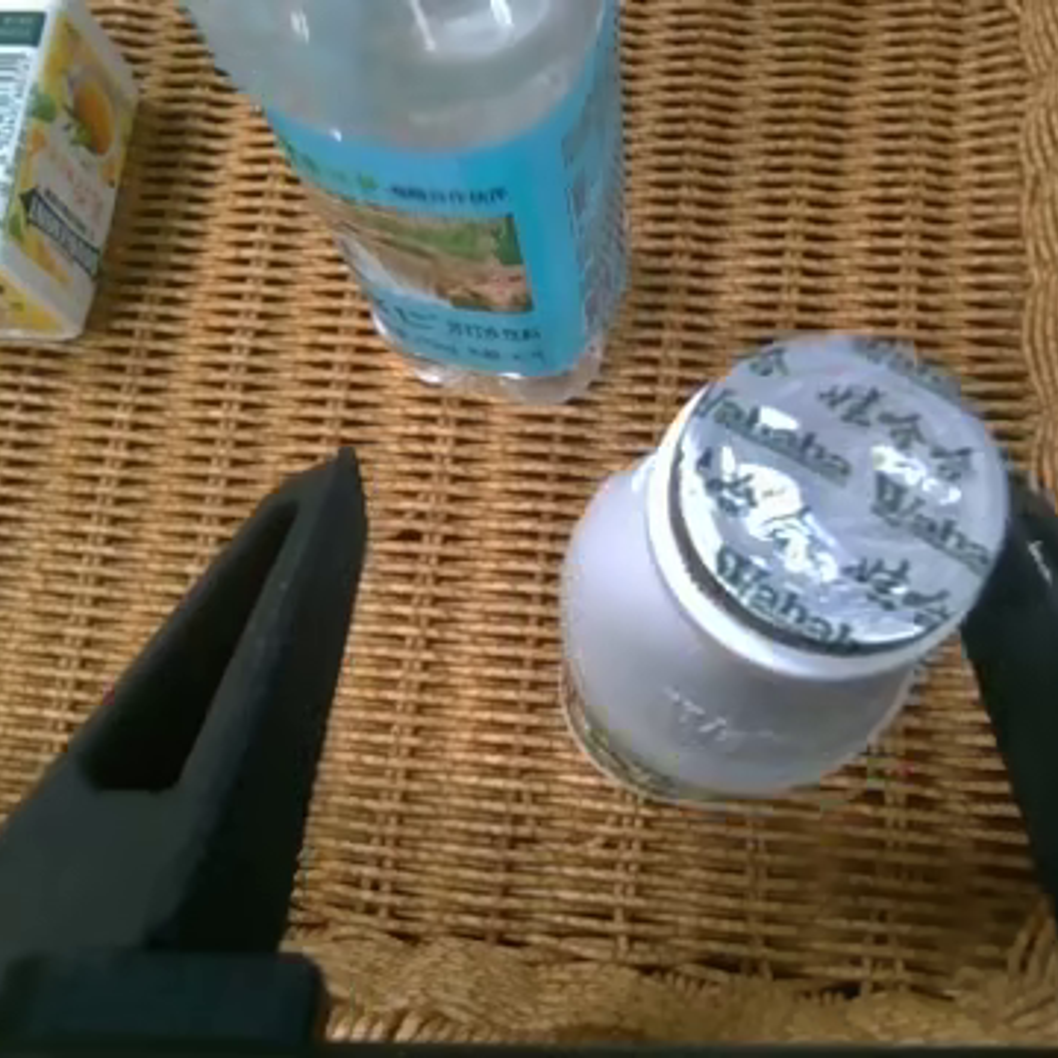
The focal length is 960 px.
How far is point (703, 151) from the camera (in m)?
0.272
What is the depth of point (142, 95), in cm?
28.3
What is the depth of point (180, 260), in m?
0.269
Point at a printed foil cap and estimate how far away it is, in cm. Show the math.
Position in the image: (836, 465)
Edge pixels: (671, 495), (1006, 495)
Apparent size = 1006 - 671 = 335 px
True size ~ 3.4 cm
Distance from the camera = focal length * true size / apparent size = 960 * 3.4 / 335 = 9.7 cm
